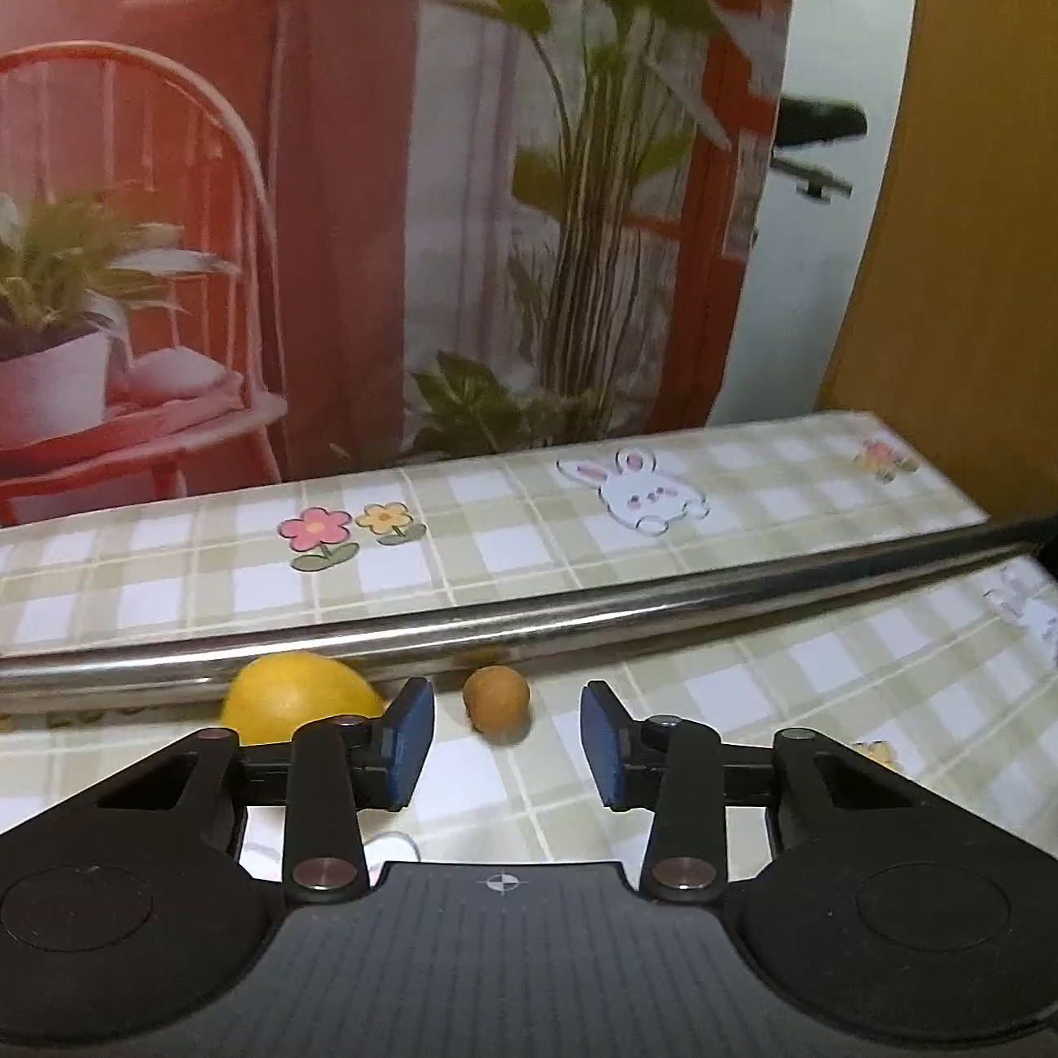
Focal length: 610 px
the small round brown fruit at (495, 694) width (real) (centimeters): 2.6
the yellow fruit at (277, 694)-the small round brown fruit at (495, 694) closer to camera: yellow fruit
